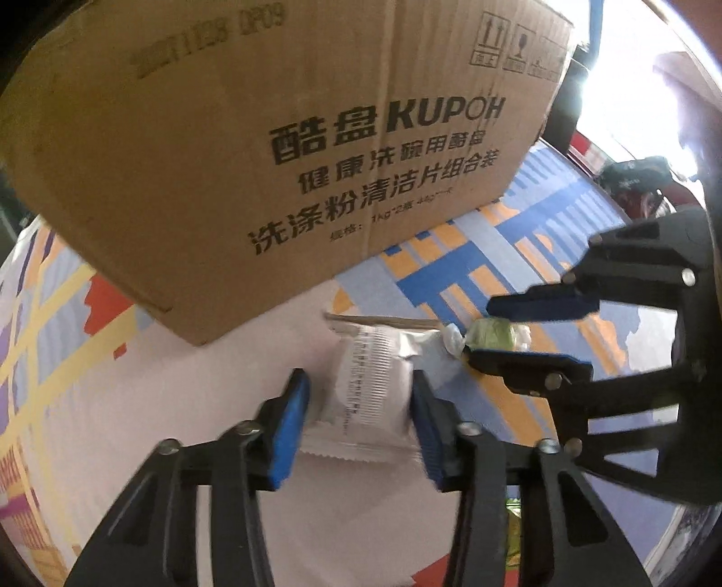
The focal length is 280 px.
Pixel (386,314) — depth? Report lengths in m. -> Approximately 0.143 m.
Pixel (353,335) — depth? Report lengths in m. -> Approximately 0.120 m.
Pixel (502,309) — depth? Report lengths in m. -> Approximately 0.127 m.
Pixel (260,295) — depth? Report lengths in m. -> Approximately 0.123 m.
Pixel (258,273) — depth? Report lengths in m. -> Approximately 0.109 m.
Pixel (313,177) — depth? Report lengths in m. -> Approximately 0.082 m.
